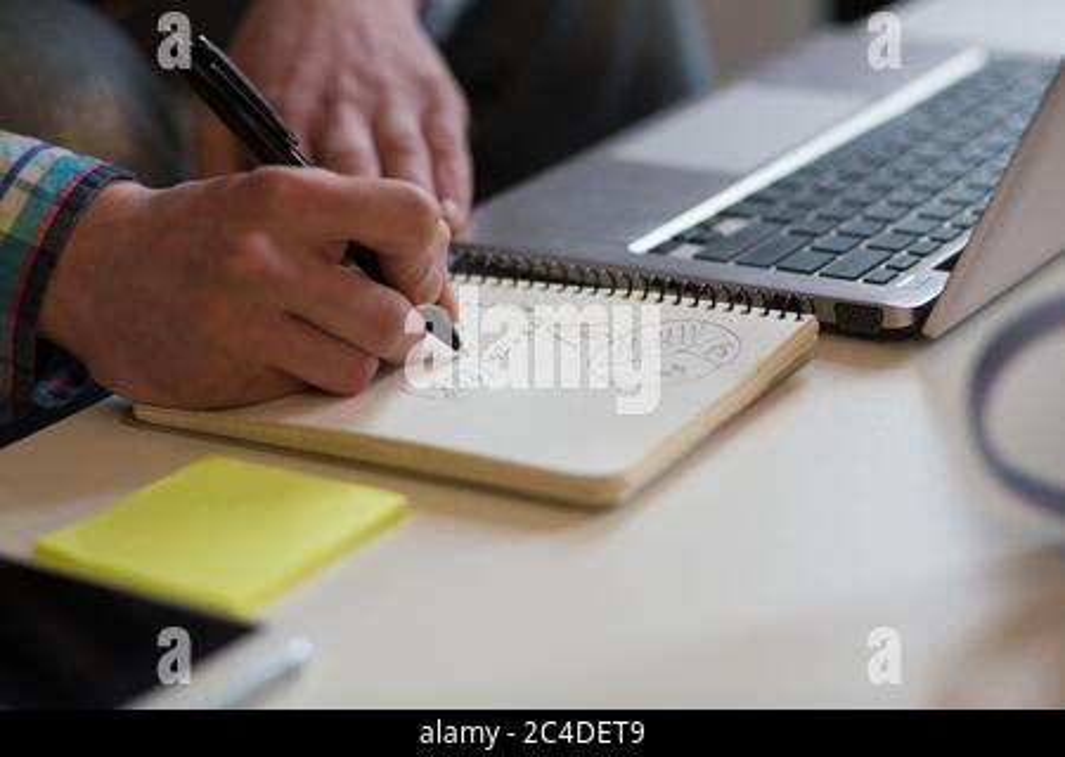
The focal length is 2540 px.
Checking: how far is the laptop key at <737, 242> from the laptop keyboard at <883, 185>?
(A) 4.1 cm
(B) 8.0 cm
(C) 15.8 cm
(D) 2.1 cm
B
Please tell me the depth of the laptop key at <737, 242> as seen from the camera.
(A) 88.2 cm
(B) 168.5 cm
A
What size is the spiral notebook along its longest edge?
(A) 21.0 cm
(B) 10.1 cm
A
